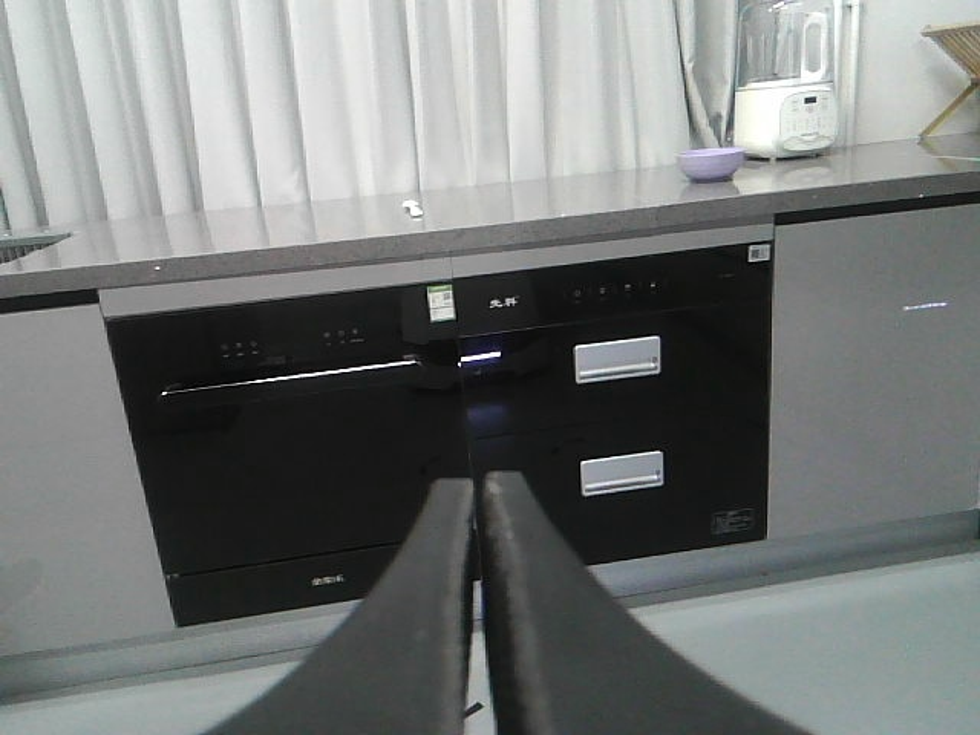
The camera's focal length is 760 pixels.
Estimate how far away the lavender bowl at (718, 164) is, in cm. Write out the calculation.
Actual span ~ 12.0 cm
Endpoints: (680, 167), (743, 163)
Span in pixels = sqrt((743 - 680)**2 + (167 - 163)**2) = 63 px
Depth = focal length * actual span / span in pixels = 760 * 12.0 / 63 = 144.8 cm
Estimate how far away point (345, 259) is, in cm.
129.4
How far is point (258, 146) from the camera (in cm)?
183.3
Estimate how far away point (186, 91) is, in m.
1.809
